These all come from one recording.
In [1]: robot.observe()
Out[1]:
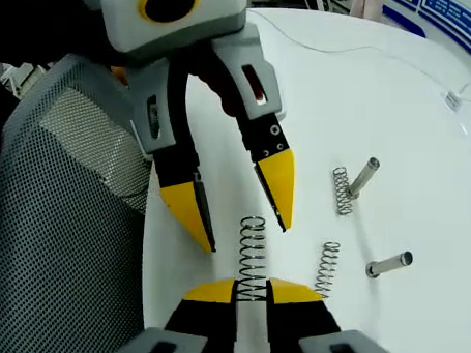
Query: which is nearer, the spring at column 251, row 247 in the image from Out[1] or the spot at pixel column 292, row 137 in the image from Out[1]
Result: the spring at column 251, row 247 in the image from Out[1]
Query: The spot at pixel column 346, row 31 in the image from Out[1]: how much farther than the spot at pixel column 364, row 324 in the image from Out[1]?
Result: 32.2 centimeters
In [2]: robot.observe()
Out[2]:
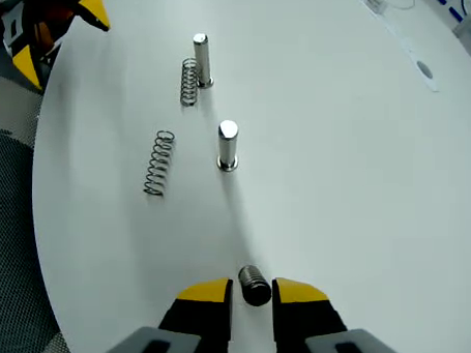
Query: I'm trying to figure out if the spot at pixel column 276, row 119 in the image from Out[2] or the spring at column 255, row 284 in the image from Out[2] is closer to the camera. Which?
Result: the spring at column 255, row 284 in the image from Out[2]
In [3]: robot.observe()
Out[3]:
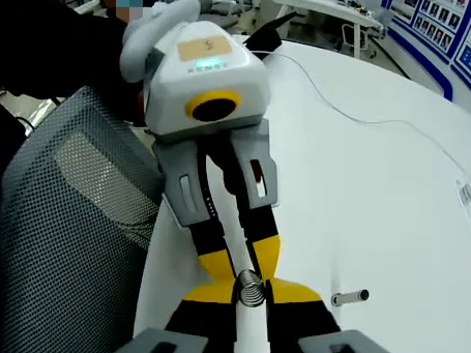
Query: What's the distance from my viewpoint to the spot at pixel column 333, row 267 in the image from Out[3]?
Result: 22.5 centimeters
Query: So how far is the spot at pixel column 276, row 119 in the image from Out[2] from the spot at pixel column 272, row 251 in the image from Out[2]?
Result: 11.5 centimeters
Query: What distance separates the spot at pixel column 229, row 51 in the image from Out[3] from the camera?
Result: 9.6 centimeters
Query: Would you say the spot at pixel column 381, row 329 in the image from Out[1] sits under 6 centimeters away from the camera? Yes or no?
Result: no
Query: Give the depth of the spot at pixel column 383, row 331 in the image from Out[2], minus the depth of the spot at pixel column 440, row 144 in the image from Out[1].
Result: -10.0 centimeters
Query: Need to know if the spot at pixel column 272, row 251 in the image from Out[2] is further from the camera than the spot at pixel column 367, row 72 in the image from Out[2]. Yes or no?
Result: no
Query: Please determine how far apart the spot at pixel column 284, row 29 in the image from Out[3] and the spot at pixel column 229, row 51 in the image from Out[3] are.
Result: 266.5 centimeters
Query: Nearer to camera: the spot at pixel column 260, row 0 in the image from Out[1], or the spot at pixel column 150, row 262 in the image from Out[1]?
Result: the spot at pixel column 150, row 262 in the image from Out[1]
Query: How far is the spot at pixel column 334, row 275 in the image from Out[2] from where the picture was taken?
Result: 15.6 centimeters
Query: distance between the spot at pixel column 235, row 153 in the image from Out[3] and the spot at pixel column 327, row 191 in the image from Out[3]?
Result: 19.0 centimeters
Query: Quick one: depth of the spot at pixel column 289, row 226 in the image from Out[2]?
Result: 16.7 centimeters
